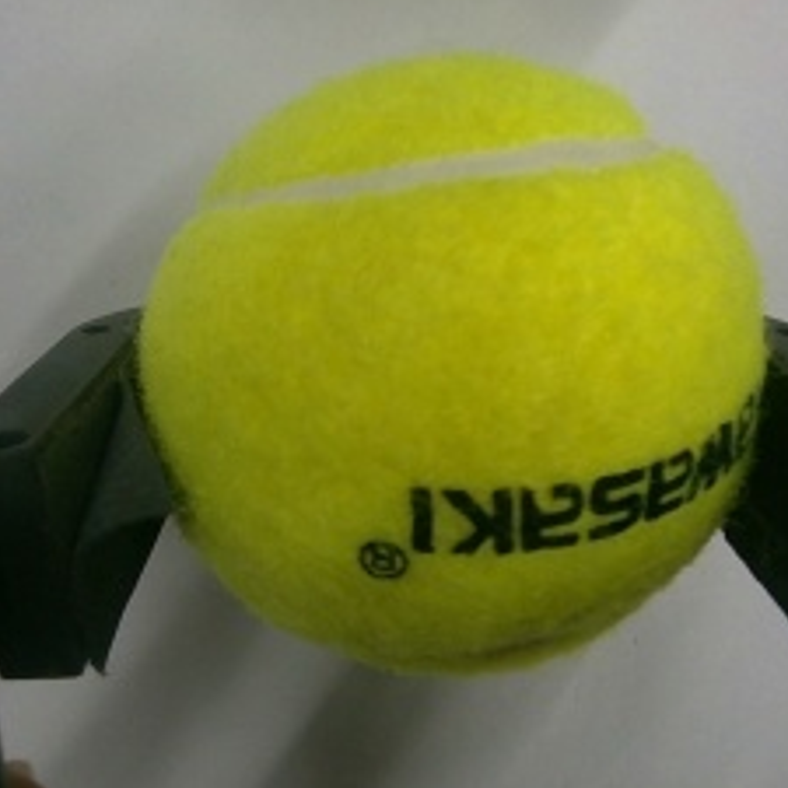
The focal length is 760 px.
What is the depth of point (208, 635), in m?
0.12
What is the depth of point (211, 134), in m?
0.12
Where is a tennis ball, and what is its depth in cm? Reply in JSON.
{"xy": [453, 344], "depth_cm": 5.2}
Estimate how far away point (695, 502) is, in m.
0.06
